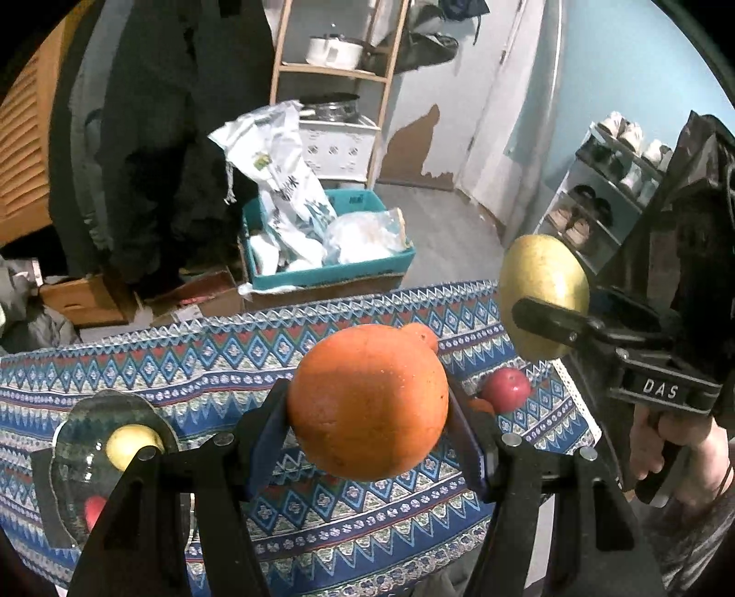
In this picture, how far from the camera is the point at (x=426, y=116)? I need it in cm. Measured from the camera, the point at (x=426, y=116) is 134.2 cm away.
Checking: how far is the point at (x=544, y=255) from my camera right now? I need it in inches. The point at (x=544, y=255) is at a depth of 5.5 in.
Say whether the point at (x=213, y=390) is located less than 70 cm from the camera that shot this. Yes
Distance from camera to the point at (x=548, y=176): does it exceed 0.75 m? Yes
